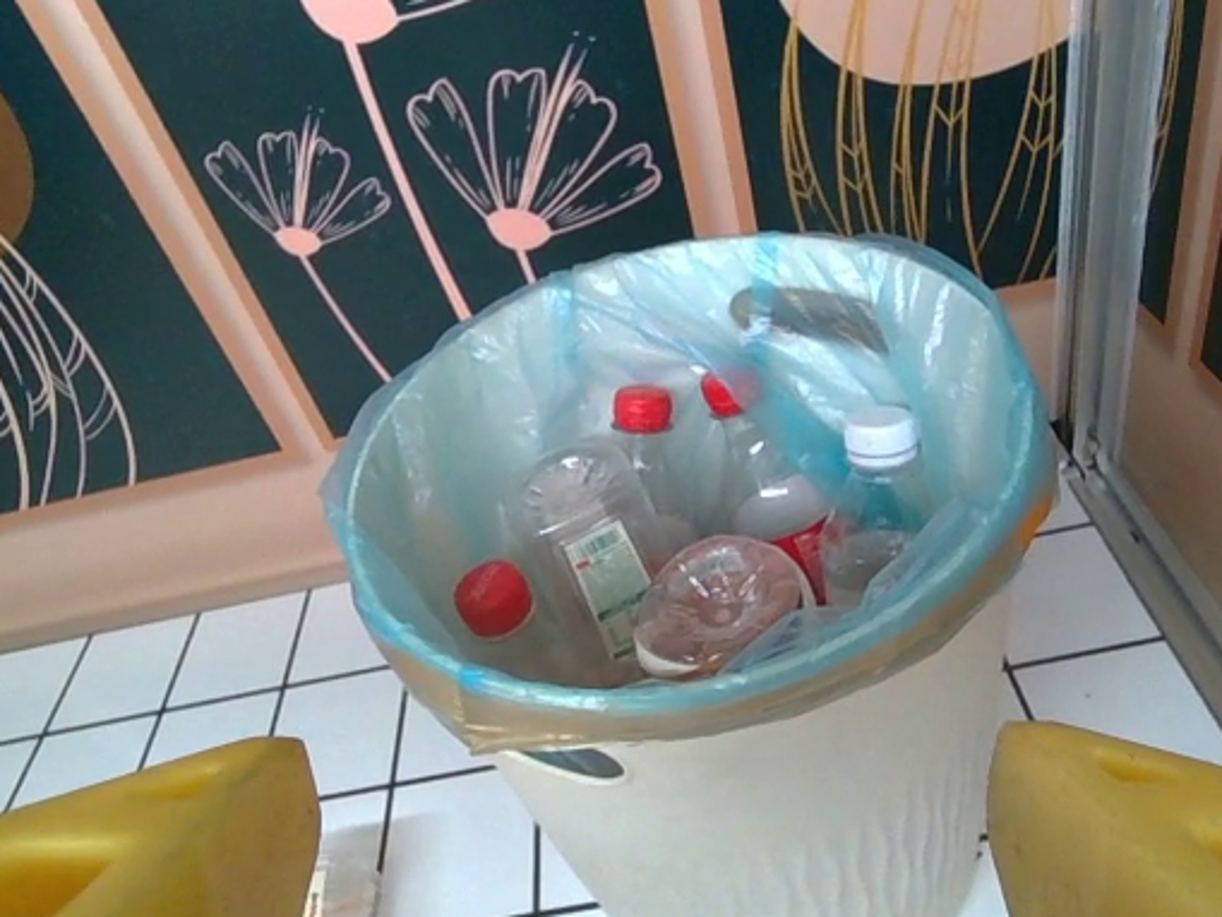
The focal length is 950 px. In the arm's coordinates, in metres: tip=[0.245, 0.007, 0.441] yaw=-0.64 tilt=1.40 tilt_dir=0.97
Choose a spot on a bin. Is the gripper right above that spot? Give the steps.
Bin: pixel (783, 841)
Going straight down, the gripper lands: below the picture
Offset right in the picture ~ 0.000 m
Offset up in the picture ~ 0.127 m
Picture right, in the arm's axes = (cos(yaw), sin(yaw)) = (cos(-0.64), sin(-0.64)) = (0.802, -0.597)
Picture up, in the arm's axes = (-sin(yaw), cos(yaw)) = (0.597, 0.802)
Move = offset right * picture right + offset up * picture up = 0.000 * (0.802, -0.597) + 0.127 * (0.597, 0.802) = (0.076, 0.102) m
New position = tip + move = (0.245, 0.007) + (0.076, 0.102) = (0.321, 0.109) m
Distance to move = sqrt(0.076**2 + 0.102**2) = 0.127 m
Lined up (within 0.02 m)? 0.127 >= 0.02, so no
